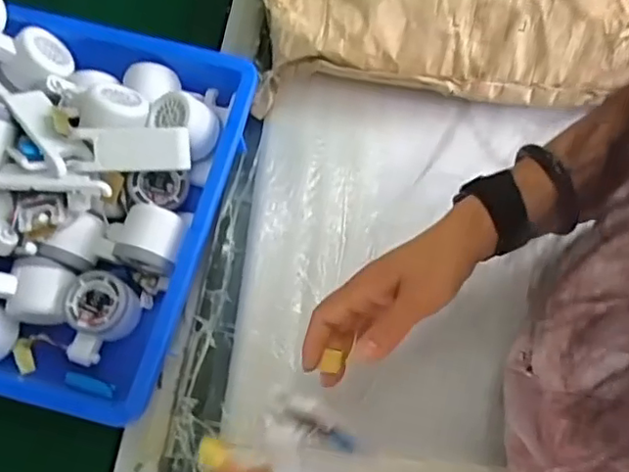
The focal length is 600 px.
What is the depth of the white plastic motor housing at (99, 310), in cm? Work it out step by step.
Edges: (65, 306), (143, 307)
Real size ≈ 7.3 cm
Size in the image = √((143 − 65)² + (307 − 306)²) = 78 px
Distance from the camera = focal length × real size ÷ size in the image = 600 × 7.3 ÷ 78 = 56.2 cm
